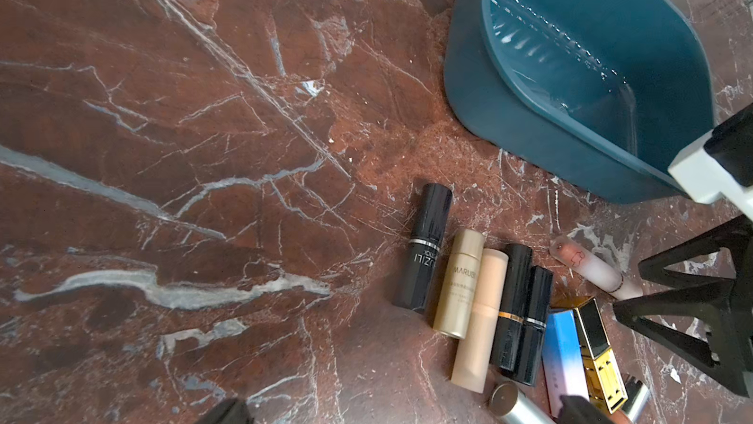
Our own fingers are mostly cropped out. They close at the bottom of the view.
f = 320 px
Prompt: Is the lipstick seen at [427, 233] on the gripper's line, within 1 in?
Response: Yep.

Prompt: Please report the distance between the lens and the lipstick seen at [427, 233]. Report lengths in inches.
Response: 7.6 in.

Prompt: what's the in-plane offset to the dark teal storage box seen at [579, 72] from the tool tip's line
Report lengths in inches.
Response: Right 6.8 in; up 3.1 in.

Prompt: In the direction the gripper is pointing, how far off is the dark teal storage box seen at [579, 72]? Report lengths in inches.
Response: 11.0 in.

